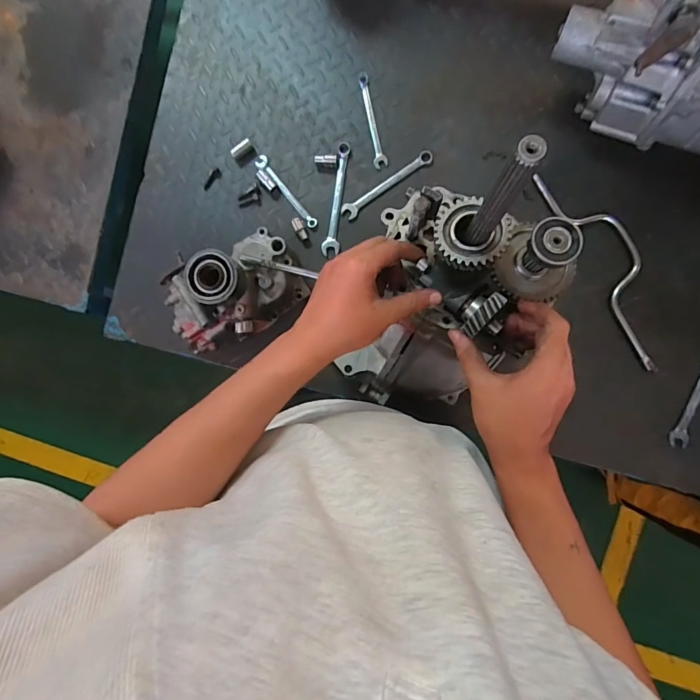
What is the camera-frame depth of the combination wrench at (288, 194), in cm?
73.7
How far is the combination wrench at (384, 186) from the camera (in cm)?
72.9
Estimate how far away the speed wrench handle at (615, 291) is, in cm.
69.9
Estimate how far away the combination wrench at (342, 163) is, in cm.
74.2
